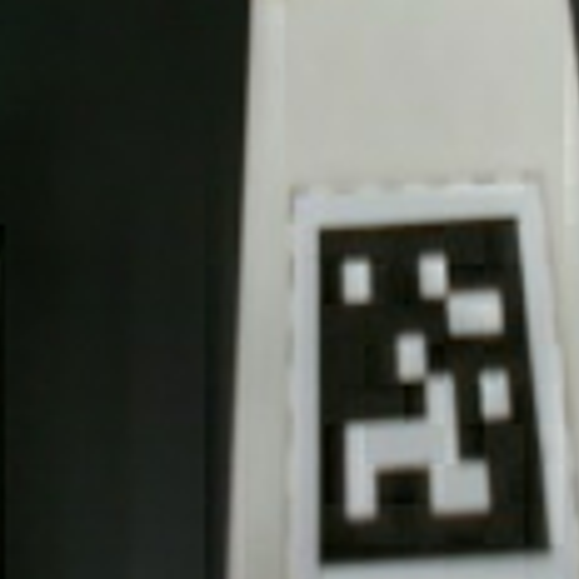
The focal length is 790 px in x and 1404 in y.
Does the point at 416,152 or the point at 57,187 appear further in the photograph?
the point at 57,187

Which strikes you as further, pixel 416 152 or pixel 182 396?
pixel 182 396

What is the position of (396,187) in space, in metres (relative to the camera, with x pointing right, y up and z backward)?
(0.014, 0.007, -0.100)

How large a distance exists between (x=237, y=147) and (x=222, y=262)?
17 millimetres

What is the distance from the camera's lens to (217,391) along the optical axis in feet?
0.628

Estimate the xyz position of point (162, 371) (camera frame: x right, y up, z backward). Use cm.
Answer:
(-3.0, -1.1, -19.4)

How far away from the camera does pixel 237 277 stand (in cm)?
19.4

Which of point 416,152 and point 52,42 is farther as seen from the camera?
point 52,42

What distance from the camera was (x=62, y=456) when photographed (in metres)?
0.194

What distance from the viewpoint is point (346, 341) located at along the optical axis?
0.095 m

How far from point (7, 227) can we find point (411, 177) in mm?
133

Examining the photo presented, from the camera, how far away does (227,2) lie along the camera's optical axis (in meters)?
0.204

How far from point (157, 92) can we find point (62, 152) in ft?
0.081

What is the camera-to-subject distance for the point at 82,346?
0.197 metres

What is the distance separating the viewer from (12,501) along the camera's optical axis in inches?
7.64

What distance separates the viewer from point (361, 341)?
0.095m

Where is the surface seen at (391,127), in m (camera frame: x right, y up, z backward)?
(0.013, 0.012, -0.103)

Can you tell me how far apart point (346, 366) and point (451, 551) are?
1.7cm

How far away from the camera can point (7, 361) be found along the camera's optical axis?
0.652 feet

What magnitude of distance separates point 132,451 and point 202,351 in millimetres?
21
